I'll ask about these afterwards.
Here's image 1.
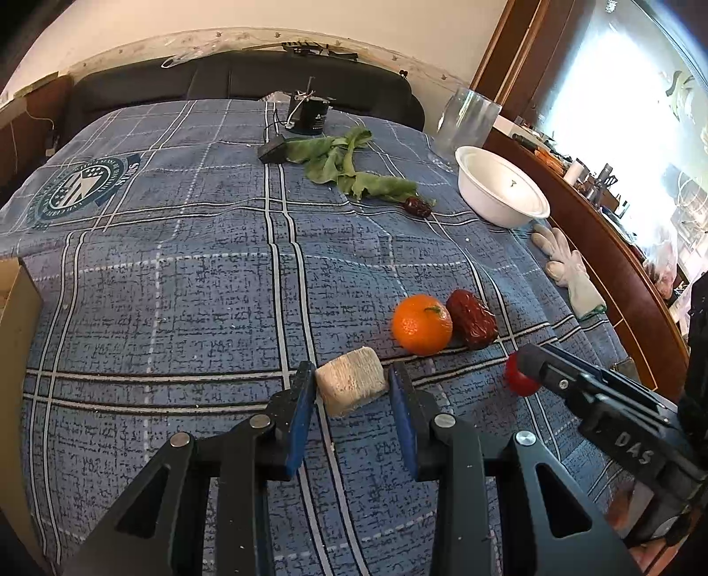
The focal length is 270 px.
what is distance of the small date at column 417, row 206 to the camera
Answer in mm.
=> From the lens, the small date at column 417, row 206 is about 249 mm away.
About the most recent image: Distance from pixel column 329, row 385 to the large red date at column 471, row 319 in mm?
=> Pixel column 329, row 385 lies at a distance from the large red date at column 471, row 319 of about 103 mm.
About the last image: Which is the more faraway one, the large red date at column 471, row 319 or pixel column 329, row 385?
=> Of the large red date at column 471, row 319 and pixel column 329, row 385, the one sitting further away is the large red date at column 471, row 319.
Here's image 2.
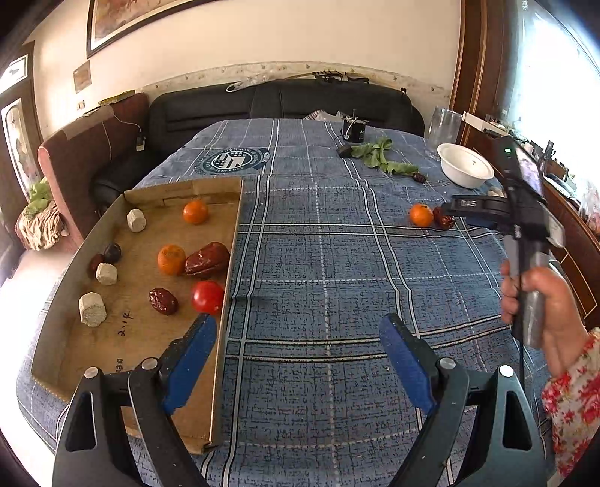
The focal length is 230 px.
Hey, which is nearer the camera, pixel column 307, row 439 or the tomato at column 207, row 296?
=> Weighing pixel column 307, row 439 against the tomato at column 207, row 296 for camera distance, the nearer is pixel column 307, row 439.
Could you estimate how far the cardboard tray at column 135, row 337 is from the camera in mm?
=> The camera is separated from the cardboard tray at column 135, row 337 by 161 mm.
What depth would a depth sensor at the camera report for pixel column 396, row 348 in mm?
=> The range from the camera to pixel column 396, row 348 is 89 mm.
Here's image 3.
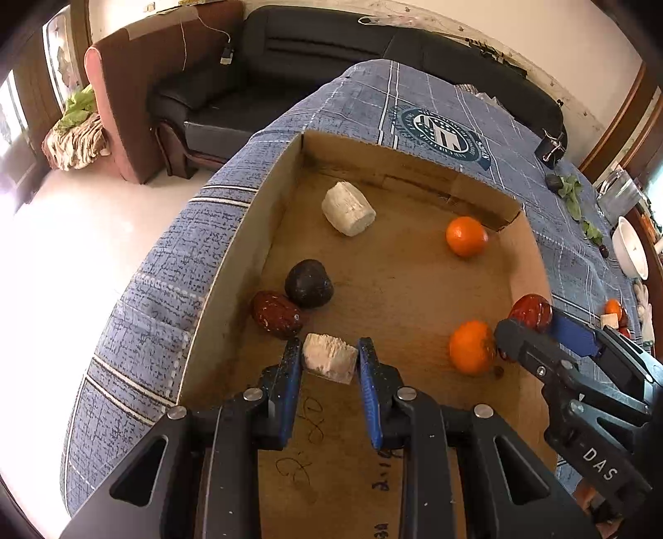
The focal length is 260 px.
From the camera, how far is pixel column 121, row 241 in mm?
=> The photo places pixel column 121, row 241 at a depth of 936 mm.
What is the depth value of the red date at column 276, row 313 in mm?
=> The red date at column 276, row 313 lies at roughly 122 mm from the camera.
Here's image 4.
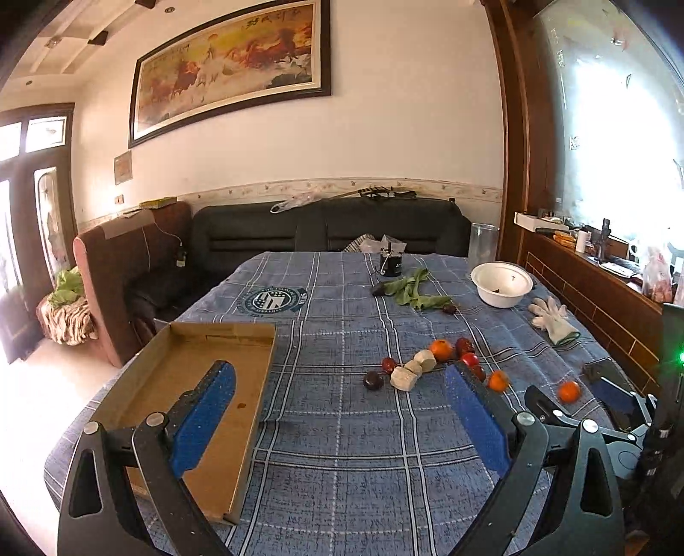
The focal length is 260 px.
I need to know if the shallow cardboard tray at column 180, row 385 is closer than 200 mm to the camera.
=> no
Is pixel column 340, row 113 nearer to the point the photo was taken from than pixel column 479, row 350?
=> no
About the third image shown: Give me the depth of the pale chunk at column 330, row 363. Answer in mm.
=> The depth of the pale chunk at column 330, row 363 is 104 mm.
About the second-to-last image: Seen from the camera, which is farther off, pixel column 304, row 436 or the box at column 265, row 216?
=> Seen from the camera, of pixel column 304, row 436 and the box at column 265, row 216 the further one is the box at column 265, row 216.
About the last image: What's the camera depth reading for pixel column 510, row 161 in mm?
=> The distance from the camera to pixel column 510, row 161 is 1156 mm.
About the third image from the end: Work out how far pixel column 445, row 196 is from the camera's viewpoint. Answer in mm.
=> By my estimate, pixel column 445, row 196 is 357 mm from the camera.
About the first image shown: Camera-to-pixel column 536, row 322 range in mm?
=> Pixel column 536, row 322 appears at a camera distance of 196 mm.
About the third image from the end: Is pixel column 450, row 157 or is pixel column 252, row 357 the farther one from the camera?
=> Comparing pixel column 252, row 357 and pixel column 450, row 157, the more distant object is pixel column 450, row 157.
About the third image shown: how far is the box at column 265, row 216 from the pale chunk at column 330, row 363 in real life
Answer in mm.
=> The distance of the pale chunk at column 330, row 363 from the box at column 265, row 216 is about 90 mm.
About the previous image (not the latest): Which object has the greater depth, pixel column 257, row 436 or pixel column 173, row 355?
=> Comparing pixel column 257, row 436 with pixel column 173, row 355, the object at greater depth is pixel column 173, row 355.
